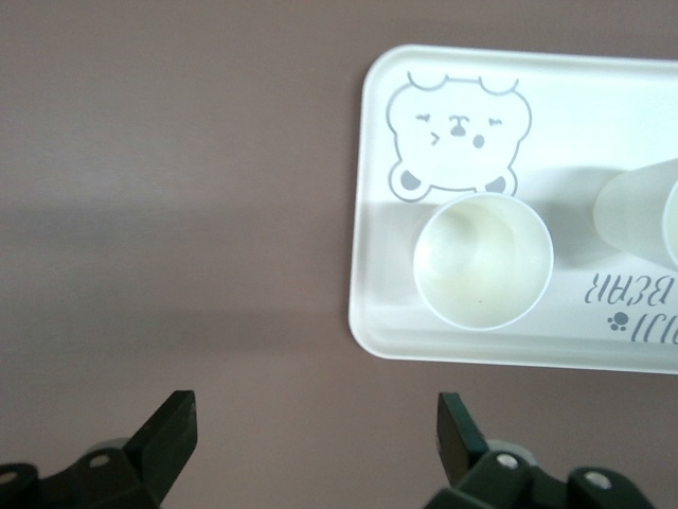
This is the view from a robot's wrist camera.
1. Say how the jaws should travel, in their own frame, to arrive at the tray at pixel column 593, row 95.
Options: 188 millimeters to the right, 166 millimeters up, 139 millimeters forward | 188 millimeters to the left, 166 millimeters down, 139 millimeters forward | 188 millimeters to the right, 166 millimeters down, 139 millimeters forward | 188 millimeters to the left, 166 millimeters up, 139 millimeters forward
188 millimeters to the right, 166 millimeters up, 139 millimeters forward
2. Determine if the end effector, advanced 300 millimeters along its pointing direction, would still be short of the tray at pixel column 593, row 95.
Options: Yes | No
No
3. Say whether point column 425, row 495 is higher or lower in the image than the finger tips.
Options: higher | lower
lower
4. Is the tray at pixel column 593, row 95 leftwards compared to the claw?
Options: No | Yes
No
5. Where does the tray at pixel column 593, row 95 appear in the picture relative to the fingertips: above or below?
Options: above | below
above
